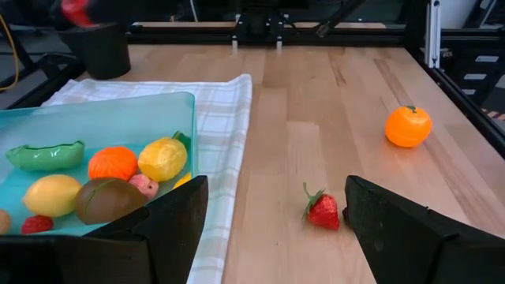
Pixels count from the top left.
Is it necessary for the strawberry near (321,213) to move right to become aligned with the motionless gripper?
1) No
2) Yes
1
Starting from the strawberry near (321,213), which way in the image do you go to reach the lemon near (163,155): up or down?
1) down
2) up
2
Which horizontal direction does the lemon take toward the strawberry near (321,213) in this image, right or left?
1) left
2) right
2
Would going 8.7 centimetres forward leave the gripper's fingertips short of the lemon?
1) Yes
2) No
1
